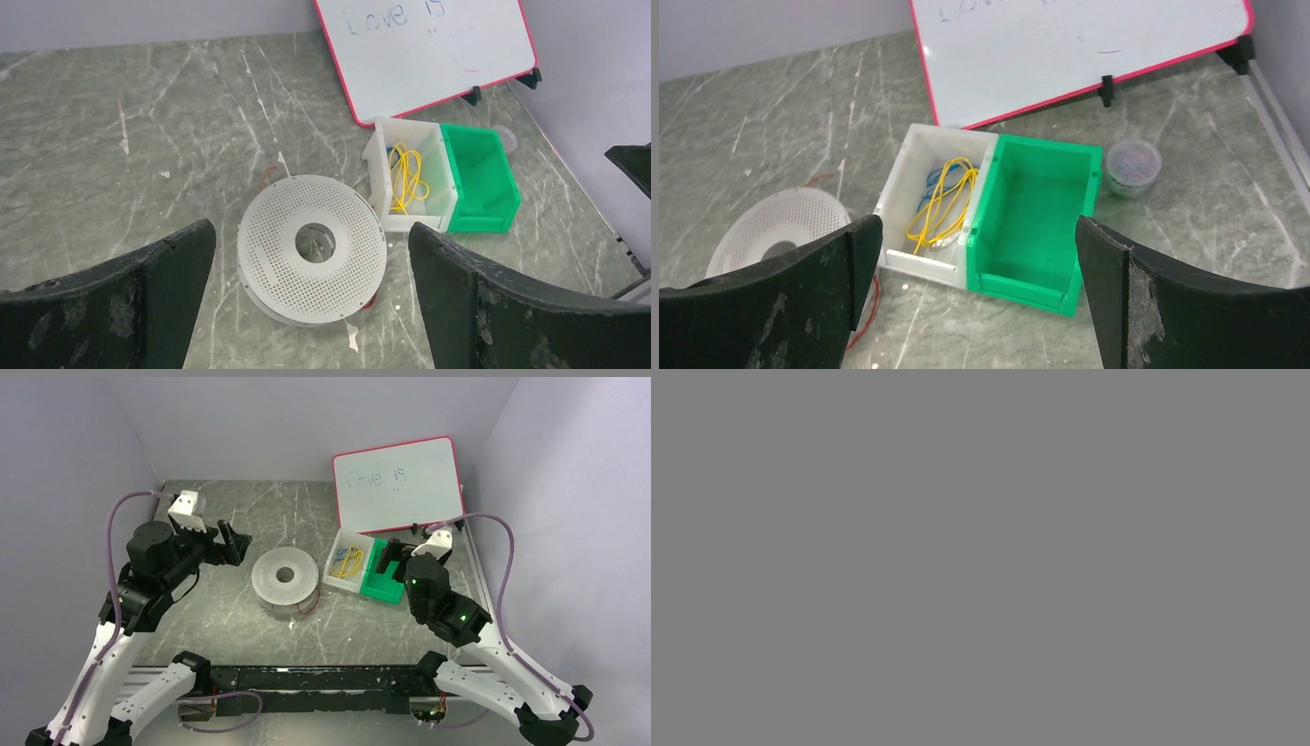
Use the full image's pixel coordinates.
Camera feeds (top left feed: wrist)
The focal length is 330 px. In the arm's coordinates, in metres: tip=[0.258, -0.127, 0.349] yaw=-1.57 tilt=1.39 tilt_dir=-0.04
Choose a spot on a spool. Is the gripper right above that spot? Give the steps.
Spool: pixel (312, 247)
Where the gripper would land: (256, 318)
Error right in the picture ≈ 0.073 m
Error up in the picture ≈ 0.104 m
Picture right, in the arm's axes = (cos(yaw), sin(yaw)) = (cos(-1.57), sin(-1.57)) = (0.001, -1.000)
Picture up, in the arm's axes = (-sin(yaw), cos(yaw)) = (1.000, 0.001)
Move = error right × picture right + error up × picture up = 0.073 × (0.001, -1.000) + 0.104 × (1.000, 0.001) = (0.104, -0.073) m
Goal = tip + move = (0.258, -0.127) + (0.104, -0.073) = (0.362, -0.200) m
Length of the move = √(0.104² + (-0.073)²) = 0.127 m
Lined up (within 0.02 m)? 0.127 ≥ 0.02, so no
